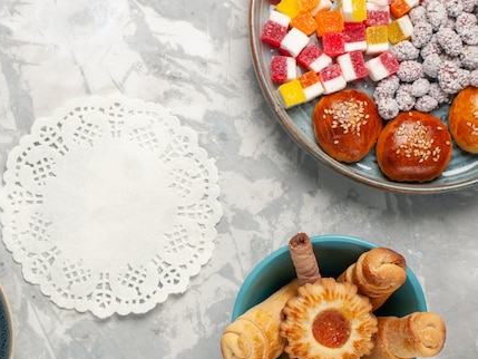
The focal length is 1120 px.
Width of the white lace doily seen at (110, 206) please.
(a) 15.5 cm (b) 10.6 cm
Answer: (a) 15.5 cm
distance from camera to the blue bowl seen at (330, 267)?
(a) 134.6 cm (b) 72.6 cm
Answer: (b) 72.6 cm
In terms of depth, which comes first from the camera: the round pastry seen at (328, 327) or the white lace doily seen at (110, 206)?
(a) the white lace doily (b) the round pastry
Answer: (b) the round pastry
